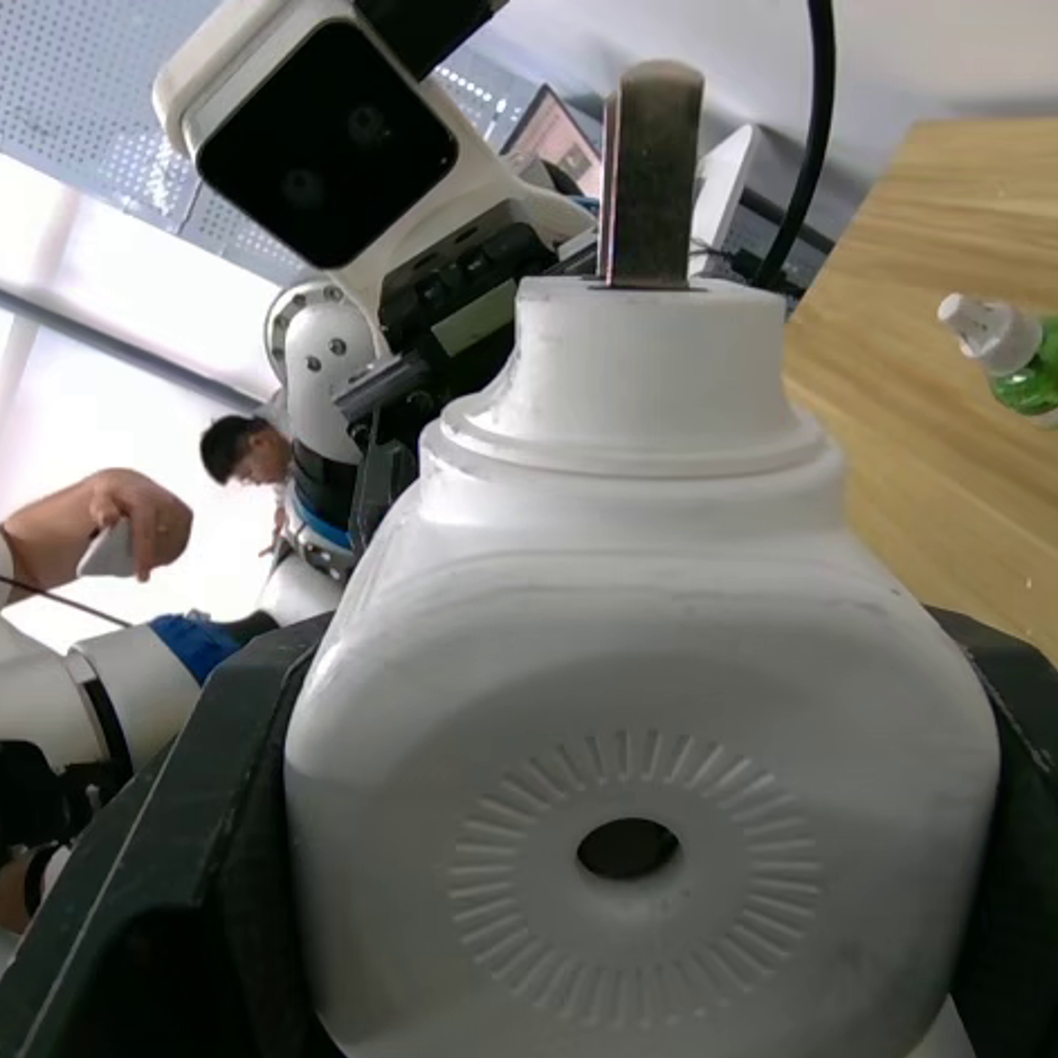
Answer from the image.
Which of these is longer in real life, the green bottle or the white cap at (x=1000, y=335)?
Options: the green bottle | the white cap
the green bottle

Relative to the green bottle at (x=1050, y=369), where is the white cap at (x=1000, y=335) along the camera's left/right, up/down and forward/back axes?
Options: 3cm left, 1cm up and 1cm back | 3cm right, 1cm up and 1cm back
3cm left, 1cm up and 1cm back

